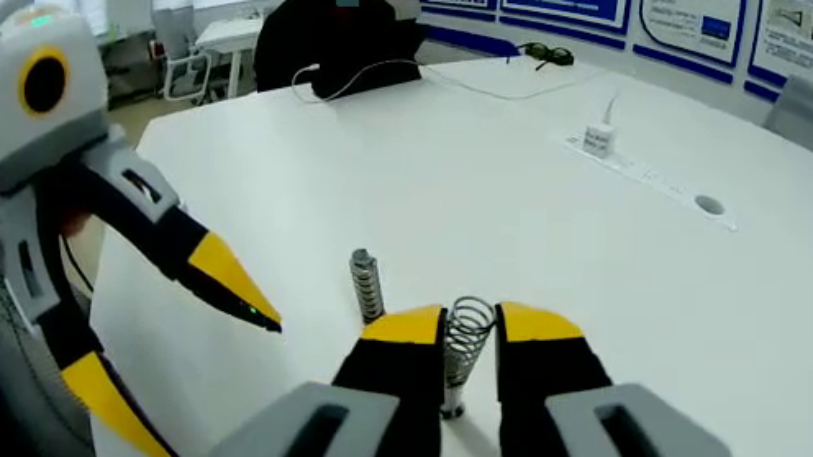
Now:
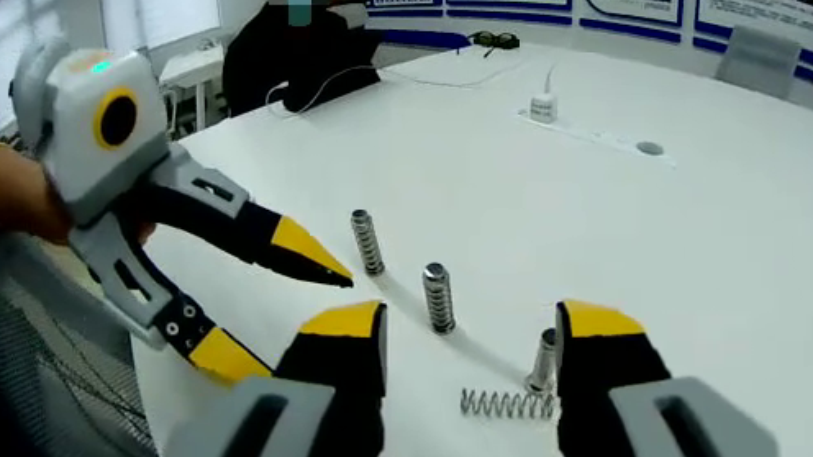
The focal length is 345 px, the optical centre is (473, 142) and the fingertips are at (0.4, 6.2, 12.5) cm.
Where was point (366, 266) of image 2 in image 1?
[363, 314]
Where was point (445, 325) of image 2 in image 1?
[453, 408]
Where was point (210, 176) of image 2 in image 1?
[143, 169]
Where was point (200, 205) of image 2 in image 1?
[124, 200]
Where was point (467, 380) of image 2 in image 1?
out of view
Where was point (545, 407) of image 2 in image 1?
out of view
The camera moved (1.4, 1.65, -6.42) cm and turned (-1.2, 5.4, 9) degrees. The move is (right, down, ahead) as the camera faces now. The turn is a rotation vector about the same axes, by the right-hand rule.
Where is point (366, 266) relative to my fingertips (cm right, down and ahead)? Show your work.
Same point in image 1: (363, 314)
Lens distortion: too large to triangulate
Depth: about 25.2 cm
Right of the camera: about -8.5 cm
Down from the camera: about 9.8 cm
Offset = (right, down, depth) - fingertips = (-8.5, 9.8, 25.2) - (0.4, 6.2, 12.5) = (-8.9, 3.6, 12.7) cm
Is that point where the fingertips would close? no
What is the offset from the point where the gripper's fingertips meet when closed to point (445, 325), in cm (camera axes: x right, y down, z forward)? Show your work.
Same point in image 1: (453, 408)
Lens distortion: too large to triangulate
Depth: about 20.3 cm
Right of the camera: about -1.8 cm
Down from the camera: about 11.9 cm
Offset = (right, down, depth) - fingertips = (-1.8, 11.9, 20.3) - (0.4, 6.2, 12.5) = (-2.2, 5.7, 7.8) cm
Is that point where the fingertips would close? no
